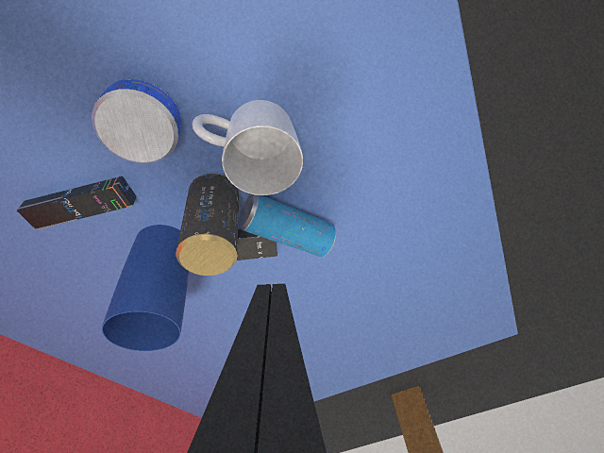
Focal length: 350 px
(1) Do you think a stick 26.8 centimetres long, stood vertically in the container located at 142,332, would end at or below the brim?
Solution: no
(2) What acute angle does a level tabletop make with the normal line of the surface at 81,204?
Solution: ~90°
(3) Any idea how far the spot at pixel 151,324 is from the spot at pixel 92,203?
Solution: ~17.5 centimetres
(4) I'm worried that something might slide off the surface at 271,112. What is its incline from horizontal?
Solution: ~86°
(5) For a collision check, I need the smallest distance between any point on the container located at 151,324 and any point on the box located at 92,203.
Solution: ~5.2 centimetres
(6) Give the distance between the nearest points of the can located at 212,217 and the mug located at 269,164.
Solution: ~3.6 centimetres
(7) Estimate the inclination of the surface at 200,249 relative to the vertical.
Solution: ~90°
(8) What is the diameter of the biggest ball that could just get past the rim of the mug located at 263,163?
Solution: ~8.2 centimetres
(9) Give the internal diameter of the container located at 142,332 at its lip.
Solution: ~8.5 centimetres
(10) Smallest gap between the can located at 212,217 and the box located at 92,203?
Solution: ~6.8 centimetres
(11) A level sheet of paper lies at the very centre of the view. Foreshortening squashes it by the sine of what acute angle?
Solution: ~47°
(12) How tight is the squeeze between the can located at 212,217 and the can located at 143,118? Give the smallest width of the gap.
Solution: ~5.2 centimetres
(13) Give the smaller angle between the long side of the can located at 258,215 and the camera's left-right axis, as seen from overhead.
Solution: ~32°
